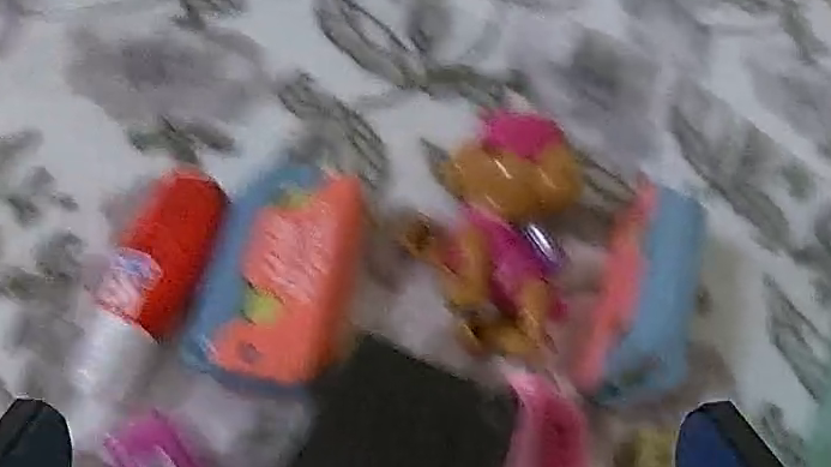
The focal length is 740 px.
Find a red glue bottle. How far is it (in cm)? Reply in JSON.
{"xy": [155, 265], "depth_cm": 20.4}
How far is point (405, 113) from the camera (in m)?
0.269
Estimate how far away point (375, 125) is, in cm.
26.4
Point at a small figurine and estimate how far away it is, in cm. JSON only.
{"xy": [515, 173], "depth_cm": 22.5}
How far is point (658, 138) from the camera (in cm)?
27.9
